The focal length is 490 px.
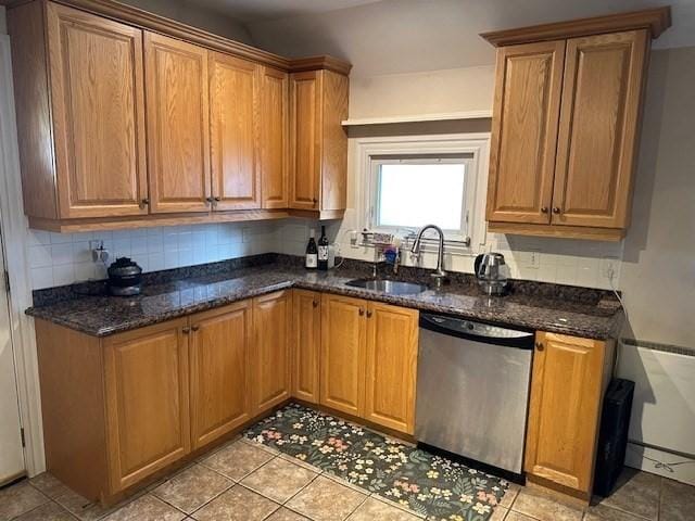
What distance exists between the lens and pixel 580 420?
2.35 metres

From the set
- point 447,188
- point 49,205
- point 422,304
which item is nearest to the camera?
point 49,205

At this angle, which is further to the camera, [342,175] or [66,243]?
[342,175]

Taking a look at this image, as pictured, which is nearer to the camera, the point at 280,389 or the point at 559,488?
the point at 559,488

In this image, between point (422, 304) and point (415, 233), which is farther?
point (415, 233)

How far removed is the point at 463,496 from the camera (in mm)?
2443

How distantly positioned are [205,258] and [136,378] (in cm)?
119

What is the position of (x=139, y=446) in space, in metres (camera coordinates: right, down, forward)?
(-1.01, 0.90, 2.37)

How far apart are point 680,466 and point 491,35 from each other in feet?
8.24

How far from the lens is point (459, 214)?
10.4 ft

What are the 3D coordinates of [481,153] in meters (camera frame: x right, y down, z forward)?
(0.83, -0.66, 3.02)

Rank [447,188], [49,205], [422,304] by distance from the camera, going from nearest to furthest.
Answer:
[49,205], [422,304], [447,188]

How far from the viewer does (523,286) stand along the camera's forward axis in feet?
9.65

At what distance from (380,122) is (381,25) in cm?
58

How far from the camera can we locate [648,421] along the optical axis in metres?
2.70

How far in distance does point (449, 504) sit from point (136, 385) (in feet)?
5.28

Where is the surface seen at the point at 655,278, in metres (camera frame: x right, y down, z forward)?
(1.65, 0.10, 2.63)

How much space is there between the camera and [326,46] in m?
3.35

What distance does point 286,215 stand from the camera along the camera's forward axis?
11.4 ft

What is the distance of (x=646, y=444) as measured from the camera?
272 cm

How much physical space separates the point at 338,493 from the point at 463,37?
103 inches

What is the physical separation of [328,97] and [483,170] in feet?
3.75

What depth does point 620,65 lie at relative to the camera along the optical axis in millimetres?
2307
